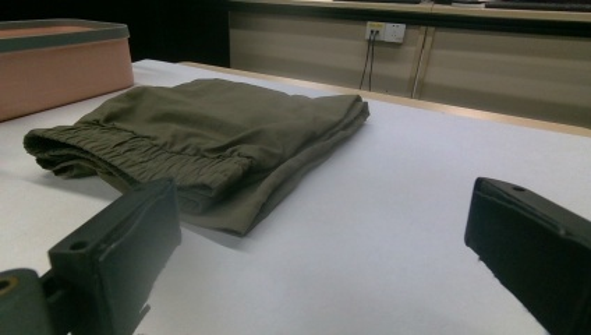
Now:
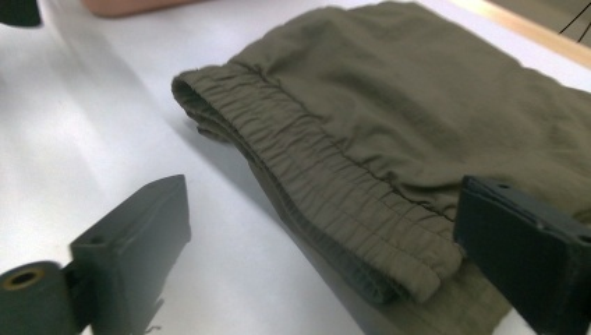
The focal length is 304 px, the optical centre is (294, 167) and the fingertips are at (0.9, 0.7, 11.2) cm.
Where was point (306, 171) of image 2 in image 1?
[141, 163]
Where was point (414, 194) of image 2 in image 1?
[214, 154]
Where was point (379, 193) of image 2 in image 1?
[192, 160]
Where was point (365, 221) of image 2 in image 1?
[182, 172]
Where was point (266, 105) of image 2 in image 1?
[104, 135]
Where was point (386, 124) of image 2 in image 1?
[195, 131]
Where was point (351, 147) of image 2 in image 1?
[173, 147]
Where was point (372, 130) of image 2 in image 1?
[186, 136]
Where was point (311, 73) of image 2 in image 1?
[140, 120]
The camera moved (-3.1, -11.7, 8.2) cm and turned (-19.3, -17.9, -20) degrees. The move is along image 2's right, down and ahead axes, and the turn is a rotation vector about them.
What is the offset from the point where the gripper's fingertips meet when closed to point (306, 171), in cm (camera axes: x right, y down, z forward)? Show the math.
In image 1: (141, 163)
Lens distortion: small
With the camera's turn undone = (141, 163) rotated by (19.3, 17.9, 20) degrees = (266, 26)
Parallax in y = 26 − 171 = -145 px
Pixels from centre = 26 − 167 = -141 px
Depth = (focal length × move down − pixels from centre × move ahead) ÷ parallax = (304 × (-11.7) − (-141) × 8.2) ÷ (-145) = (-3556.8 − (-1156.2)) ÷ (-145) = -2400.6 ÷ (-145) = 16.6 cm
Right of the camera = (x − centre x) × depth ÷ focal length = (306 − 294) × 16.6 ÷ 304 = 0.7 cm
Down from the camera = (y − centre y) × depth ÷ focal length = (171 − 167) × 16.6 ÷ 304 = 0.2 cm
Offset = (right, down, depth) − fingertips = (0.7, 0.2, 16.6) − (0.9, 0.7, 11.2) = (-0.2, -0.5, 5.4) cm
Between the fingers? no
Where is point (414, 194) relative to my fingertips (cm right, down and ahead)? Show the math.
In image 1: (214, 154)
Lens distortion: small
With the camera's turn undone = (214, 154) rotated by (19.3, 17.9, 20) degrees = (336, 37)
Parallax in y = 37 − 194 = -157 px
Pixels from centre = 37 − 167 = -130 px
Depth = (focal length × move down − pixels from centre × move ahead) ÷ parallax = (304 × (-11.7) − (-130) × 8.2) ÷ (-157) = (-3556.8 − (-1066)) ÷ (-157) = -2490.8 ÷ (-157) = 15.9 cm
Right of the camera = (x − centre x) × depth ÷ focal length = (414 − 294) × 15.9 ÷ 304 = 6.3 cm
Down from the camera = (y − centre y) × depth ÷ focal length = (194 − 167) × 15.9 ÷ 304 = 1.4 cm
Offset = (right, down, depth) − fingertips = (6.3, 1.4, 15.9) − (0.9, 0.7, 11.2) = (5.4, 0.7, 4.7) cm
Between the fingers? no
